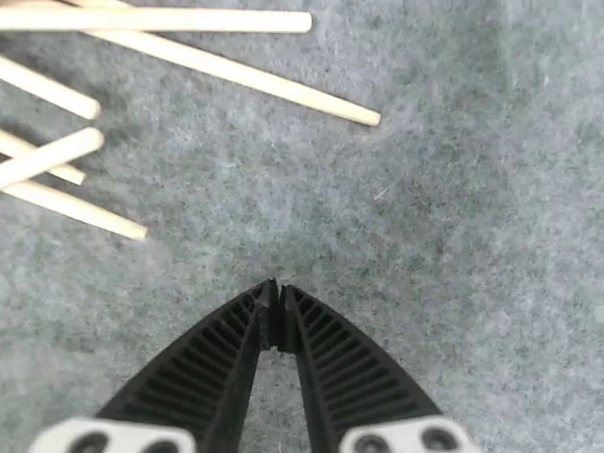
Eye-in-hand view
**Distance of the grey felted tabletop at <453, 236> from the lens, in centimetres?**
14.4 centimetres from the camera.

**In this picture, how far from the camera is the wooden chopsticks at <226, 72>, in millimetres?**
125 millimetres or so.

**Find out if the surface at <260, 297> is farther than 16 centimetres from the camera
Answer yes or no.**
No.

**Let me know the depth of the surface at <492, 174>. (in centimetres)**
Maybe 14.4 centimetres.

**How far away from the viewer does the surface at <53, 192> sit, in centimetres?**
11.8 centimetres from the camera.

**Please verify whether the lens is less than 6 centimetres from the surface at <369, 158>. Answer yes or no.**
No.

